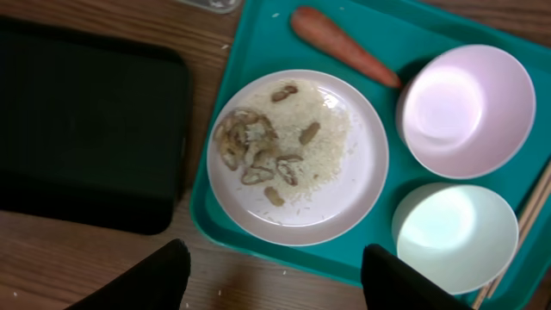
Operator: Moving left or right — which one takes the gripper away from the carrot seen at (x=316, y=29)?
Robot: left
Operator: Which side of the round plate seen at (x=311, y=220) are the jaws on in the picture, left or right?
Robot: left
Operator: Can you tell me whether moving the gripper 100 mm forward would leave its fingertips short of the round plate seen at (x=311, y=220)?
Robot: Yes.
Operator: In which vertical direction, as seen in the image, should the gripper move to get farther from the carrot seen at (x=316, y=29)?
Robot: down
